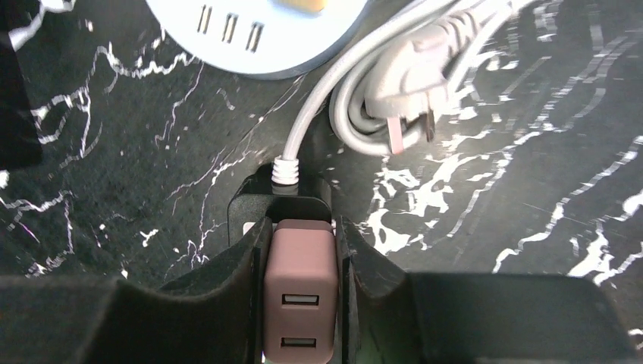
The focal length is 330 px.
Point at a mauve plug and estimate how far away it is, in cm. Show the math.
Position in the image: (299, 303)
Edges: (263, 291), (336, 292)
Size in pixels = √((336 - 263)² + (292 - 291)²) = 73 px
Real size ≈ 2.5 cm
Depth = focal length × real size / size in pixels = 330 × 2.5 / 73 = 11.3 cm
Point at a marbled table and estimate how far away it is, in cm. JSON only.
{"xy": [531, 190], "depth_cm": 18.1}
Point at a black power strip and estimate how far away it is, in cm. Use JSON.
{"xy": [279, 198], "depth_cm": 15.1}
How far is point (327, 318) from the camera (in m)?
0.11
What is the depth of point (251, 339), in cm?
10.2
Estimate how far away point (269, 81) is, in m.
0.18
